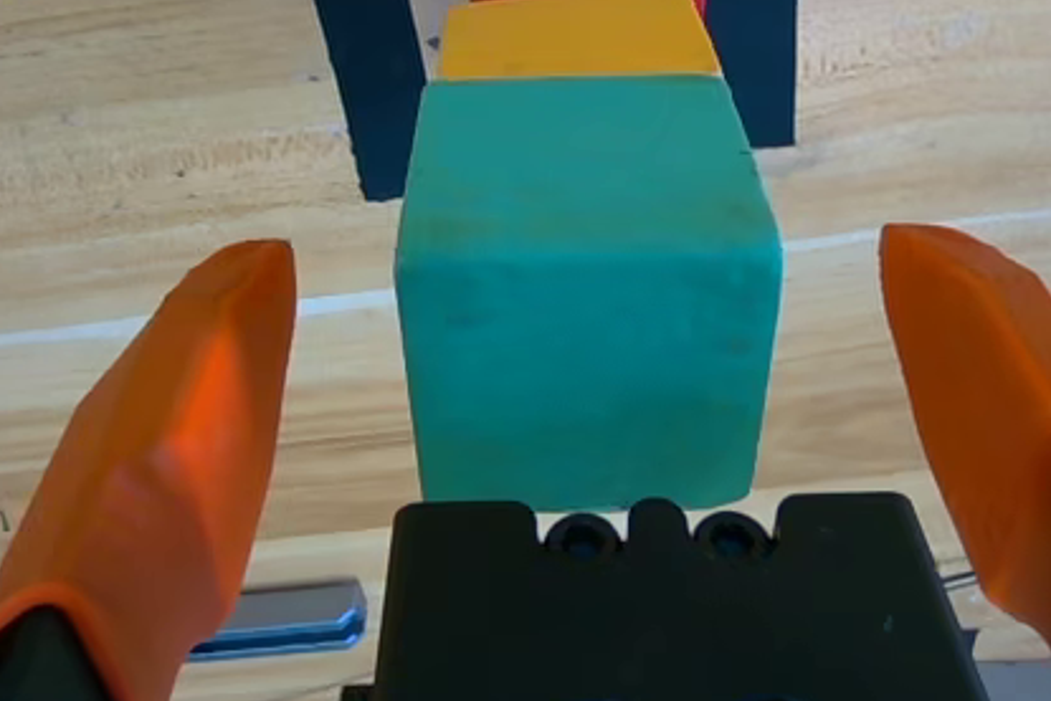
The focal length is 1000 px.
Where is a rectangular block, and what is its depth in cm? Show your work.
Location: (639, 29)
Opposite edges: (443, 35), (701, 27)
Size in pixels = √((701 - 443)² + (35 - 27)²) = 258 px
Actual size ≈ 3.9 cm
Distance from the camera = focal length × actual size / size in pixels = 1000 × 3.9 / 258 = 15.1 cm
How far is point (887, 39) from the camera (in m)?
0.217
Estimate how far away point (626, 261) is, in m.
0.101
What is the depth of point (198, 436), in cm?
10.0
